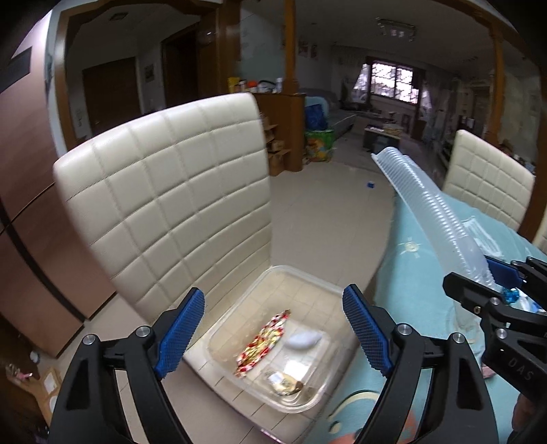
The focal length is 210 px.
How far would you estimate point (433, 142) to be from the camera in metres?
3.583

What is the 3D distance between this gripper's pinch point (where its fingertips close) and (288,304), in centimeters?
42.5

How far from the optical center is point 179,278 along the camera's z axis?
1.168 feet

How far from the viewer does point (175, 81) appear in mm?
2326

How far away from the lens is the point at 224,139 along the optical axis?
13.61 inches

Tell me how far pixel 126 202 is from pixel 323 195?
5.852ft

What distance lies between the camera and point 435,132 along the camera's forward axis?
350.3 cm

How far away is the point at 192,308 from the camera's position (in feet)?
0.321

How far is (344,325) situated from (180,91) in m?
3.544

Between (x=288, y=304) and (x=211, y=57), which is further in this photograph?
(x=211, y=57)

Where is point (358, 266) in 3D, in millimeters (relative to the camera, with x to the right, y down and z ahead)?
(536, 217, 1242)

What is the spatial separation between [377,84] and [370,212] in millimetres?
4798

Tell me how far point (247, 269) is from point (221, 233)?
0.554 feet

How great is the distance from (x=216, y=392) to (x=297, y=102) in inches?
86.95

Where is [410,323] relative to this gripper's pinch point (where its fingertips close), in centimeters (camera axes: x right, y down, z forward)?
(16.7, 7.7, 6.8)

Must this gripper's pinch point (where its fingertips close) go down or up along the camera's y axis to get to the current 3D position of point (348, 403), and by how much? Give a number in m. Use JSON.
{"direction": "down", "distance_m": 0.137}

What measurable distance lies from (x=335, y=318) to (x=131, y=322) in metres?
1.096

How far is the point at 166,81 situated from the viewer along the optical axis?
7.309 ft

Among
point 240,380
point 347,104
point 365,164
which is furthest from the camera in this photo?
point 347,104

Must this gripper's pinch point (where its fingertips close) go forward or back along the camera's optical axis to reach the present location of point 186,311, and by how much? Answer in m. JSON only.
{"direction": "back", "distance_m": 0.041}

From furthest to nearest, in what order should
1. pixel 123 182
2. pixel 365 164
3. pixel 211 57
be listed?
pixel 365 164
pixel 211 57
pixel 123 182

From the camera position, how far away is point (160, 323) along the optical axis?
7.7cm

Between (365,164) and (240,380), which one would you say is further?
(365,164)

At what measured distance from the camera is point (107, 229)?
215mm

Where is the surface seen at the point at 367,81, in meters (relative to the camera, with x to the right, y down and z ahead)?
(2.488, -4.010, 4.093)

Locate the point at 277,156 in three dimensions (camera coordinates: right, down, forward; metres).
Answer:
(0.032, -0.771, 2.044)

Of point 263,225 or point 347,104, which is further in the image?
point 347,104
